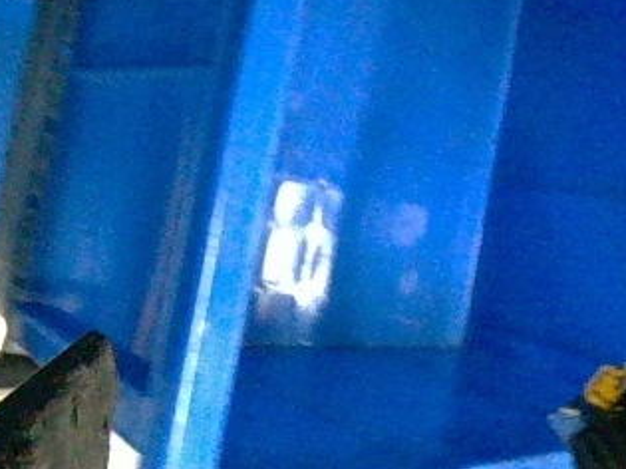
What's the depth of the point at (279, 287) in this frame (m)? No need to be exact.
Roughly 0.46 m.

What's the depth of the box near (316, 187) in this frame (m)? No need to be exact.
Roughly 0.46 m.

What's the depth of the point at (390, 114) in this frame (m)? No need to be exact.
Roughly 0.50 m.

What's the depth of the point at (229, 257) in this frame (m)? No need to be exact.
Roughly 0.22 m.

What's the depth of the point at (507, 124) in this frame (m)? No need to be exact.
Roughly 0.56 m.

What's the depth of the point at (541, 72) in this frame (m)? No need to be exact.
Roughly 0.55 m.

